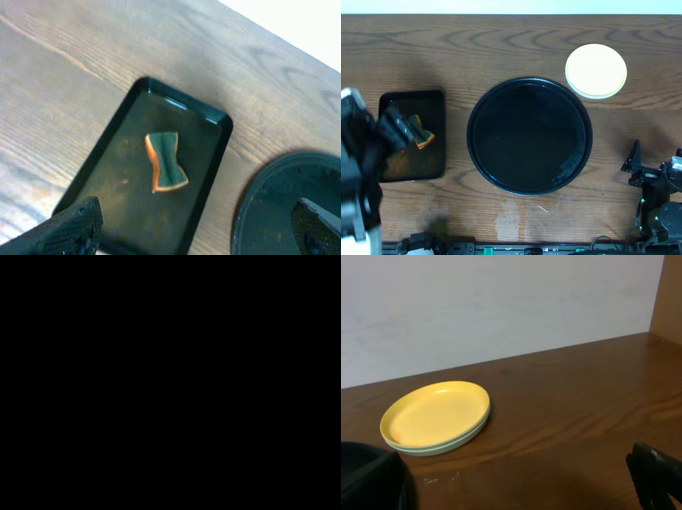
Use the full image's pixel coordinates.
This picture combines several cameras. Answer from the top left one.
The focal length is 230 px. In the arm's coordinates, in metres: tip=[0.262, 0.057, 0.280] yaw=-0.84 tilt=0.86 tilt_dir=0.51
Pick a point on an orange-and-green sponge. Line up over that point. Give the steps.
Orange-and-green sponge: pixel (165, 162)
Going straight down, the gripper lands at: (149, 215)
Offset right in the picture ~ 0.016 m
Offset up in the picture ~ 0.078 m
Picture right, in the arm's axes = (cos(yaw), sin(yaw)) = (cos(-0.84), sin(-0.84)) = (0.667, -0.745)
Picture up, in the arm's axes = (-sin(yaw), cos(yaw)) = (0.745, 0.667)
Move = offset right * picture right + offset up * picture up = 0.016 * (0.667, -0.745) + 0.078 * (0.745, 0.667) = (0.069, 0.040) m
Goal = tip + move = (0.262, 0.057) + (0.069, 0.040) = (0.331, 0.097) m
Distance to move = sqrt(0.069**2 + 0.040**2) = 0.080 m
Lined up before the move (within 0.02 m)? 0.080 >= 0.02, so no
